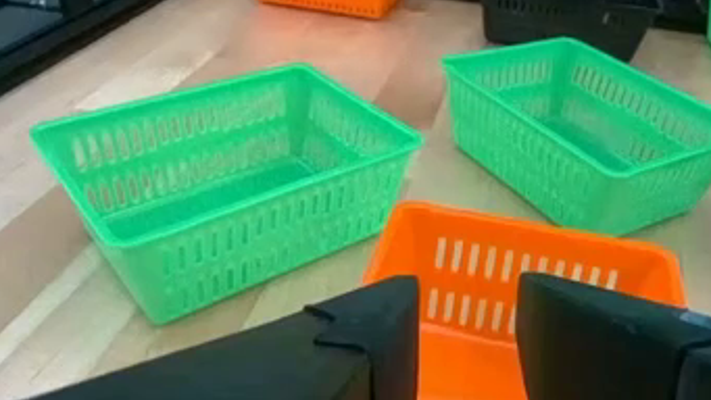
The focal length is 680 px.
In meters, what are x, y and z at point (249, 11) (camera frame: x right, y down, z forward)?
(-0.102, -0.184, 0.666)

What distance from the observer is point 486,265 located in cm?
28.7

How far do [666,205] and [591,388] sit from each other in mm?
337

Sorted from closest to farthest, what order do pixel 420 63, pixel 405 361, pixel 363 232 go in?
pixel 405 361 < pixel 363 232 < pixel 420 63

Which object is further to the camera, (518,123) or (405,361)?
(518,123)

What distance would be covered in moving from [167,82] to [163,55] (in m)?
0.05

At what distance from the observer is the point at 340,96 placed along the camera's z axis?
375 millimetres

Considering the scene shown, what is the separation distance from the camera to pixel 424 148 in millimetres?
449

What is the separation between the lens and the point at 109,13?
610mm

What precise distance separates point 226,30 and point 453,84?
277mm

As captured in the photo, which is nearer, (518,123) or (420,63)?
(518,123)

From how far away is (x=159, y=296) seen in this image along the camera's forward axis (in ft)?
0.95

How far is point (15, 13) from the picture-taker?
2934 millimetres

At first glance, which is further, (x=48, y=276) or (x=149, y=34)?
(x=149, y=34)

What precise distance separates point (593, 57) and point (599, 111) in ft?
0.12

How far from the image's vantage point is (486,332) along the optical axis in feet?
0.98

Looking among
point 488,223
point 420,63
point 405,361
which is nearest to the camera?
point 405,361

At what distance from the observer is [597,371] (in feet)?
0.24

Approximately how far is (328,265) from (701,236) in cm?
21.5

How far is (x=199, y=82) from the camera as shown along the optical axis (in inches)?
20.69

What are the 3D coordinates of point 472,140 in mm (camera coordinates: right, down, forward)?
(75, -38, 429)

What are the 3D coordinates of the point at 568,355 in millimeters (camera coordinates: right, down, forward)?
(25, 19, 79)

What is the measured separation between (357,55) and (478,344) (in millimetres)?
349
